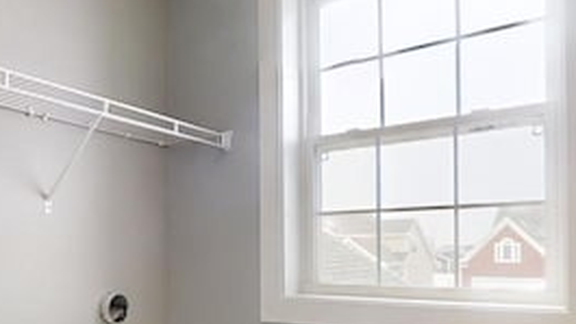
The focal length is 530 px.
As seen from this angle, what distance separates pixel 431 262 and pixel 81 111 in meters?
1.28

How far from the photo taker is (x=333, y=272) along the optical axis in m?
1.95

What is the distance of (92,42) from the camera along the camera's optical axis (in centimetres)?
199

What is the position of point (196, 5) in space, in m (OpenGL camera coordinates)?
(-0.38, 0.62, -2.28)

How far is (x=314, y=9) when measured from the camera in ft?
7.15

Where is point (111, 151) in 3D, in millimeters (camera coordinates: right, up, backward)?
(-676, 31, -2001)

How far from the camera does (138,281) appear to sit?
6.69ft

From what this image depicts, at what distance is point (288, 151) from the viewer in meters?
2.00

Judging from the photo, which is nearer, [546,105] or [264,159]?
[546,105]

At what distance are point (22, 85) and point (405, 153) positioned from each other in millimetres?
1294

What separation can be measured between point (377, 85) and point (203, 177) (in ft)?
2.49

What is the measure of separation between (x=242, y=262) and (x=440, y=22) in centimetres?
110

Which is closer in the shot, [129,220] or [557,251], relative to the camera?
[557,251]

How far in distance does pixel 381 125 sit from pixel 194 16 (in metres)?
0.92

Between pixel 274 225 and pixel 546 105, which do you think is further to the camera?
pixel 274 225

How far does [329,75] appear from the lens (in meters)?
2.11

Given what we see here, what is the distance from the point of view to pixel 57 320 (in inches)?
67.3

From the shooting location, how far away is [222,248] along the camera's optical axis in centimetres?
205

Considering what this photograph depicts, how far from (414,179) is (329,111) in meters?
0.44

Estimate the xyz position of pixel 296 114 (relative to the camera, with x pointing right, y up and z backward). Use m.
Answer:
(0.03, 0.17, -2.08)

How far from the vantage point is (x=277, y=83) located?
79.9 inches
